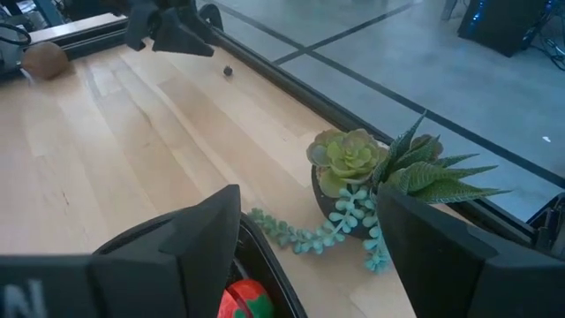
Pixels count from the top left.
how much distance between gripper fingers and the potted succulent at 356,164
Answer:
5.5 inches
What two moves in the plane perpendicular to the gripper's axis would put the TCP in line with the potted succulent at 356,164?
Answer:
right: 2.0 inches / down: 1.3 inches
